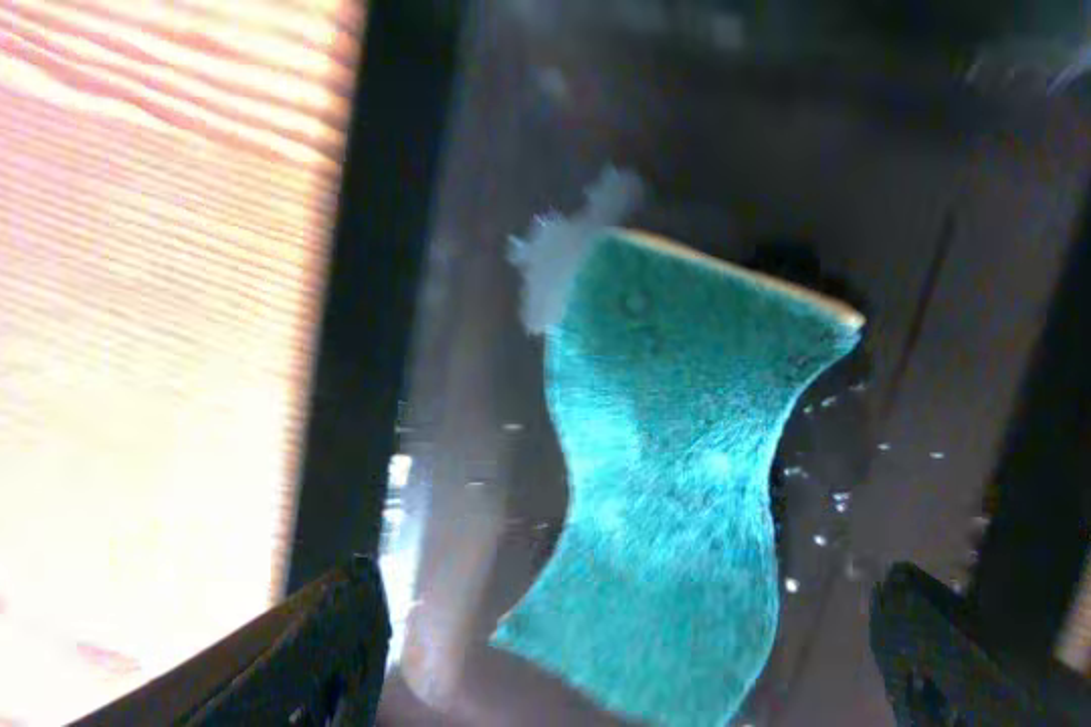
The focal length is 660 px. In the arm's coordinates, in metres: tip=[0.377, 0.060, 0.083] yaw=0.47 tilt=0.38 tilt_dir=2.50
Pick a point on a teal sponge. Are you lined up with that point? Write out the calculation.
Teal sponge: pixel (667, 465)
Spot straight below the gripper: (672, 475)
Error right in the image ≈ -0.001 m
Error up in the image ≈ 0.002 m
Image right, in the arm's axes = (cos(yaw), sin(yaw)) = (cos(0.47), sin(0.47)) = (0.892, 0.453)
Image up, in the arm's axes = (-sin(yaw), cos(yaw)) = (-0.453, 0.892)
Move = error right · image right + error up · image up = -0.001 · (0.892, 0.453) + 0.002 · (-0.453, 0.892) = (-0.002, 0.001) m
Goal = tip + move = (0.377, 0.060) + (-0.002, 0.001) = (0.375, 0.061) m
Distance to move = √((-0.002)² + 0.001²) = 0.002 m
Lined up (within 0.02 m)? 0.002 < 0.02, so yes
